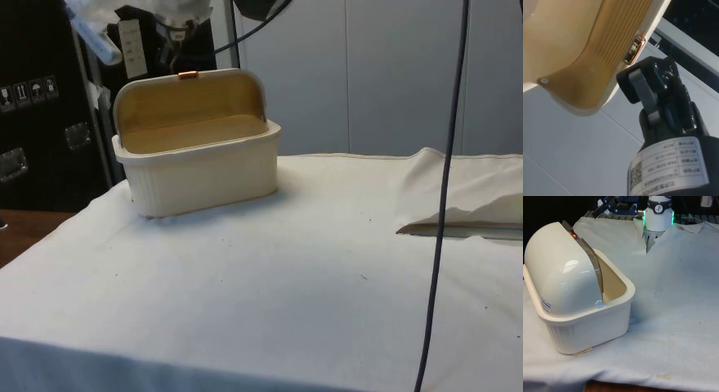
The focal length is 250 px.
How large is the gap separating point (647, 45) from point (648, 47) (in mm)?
12

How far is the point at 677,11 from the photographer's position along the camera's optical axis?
218.7 centimetres

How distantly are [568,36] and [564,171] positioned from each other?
0.942 meters

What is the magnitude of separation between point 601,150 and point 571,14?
0.890 meters

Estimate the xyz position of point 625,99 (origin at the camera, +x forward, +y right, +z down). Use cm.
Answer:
(127.9, 2.2, 0.7)

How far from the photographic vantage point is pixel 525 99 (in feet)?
4.376

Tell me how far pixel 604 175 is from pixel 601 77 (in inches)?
35.92

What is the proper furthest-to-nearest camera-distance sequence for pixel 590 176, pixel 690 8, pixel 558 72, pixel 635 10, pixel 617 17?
pixel 690 8
pixel 590 176
pixel 558 72
pixel 617 17
pixel 635 10

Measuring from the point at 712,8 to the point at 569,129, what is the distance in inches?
64.21

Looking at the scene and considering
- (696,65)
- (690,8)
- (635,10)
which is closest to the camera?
(635,10)

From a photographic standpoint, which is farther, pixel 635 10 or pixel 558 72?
pixel 558 72

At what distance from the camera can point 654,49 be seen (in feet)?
4.194

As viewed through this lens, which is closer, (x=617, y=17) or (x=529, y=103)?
(x=617, y=17)

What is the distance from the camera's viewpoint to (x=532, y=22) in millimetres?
528

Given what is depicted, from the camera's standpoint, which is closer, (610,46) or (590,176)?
(610,46)

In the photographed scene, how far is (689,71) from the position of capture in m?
2.032

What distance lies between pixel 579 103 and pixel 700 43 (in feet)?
6.332

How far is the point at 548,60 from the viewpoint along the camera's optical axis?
49.0 centimetres

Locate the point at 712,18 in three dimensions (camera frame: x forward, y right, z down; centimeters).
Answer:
(212.9, 78.8, -68.6)

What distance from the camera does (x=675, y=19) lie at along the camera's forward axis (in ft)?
7.178

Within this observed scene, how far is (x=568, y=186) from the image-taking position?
4.187 feet

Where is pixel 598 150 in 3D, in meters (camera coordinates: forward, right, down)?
(1.276, -0.116, 0.267)

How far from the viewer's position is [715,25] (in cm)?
212.3
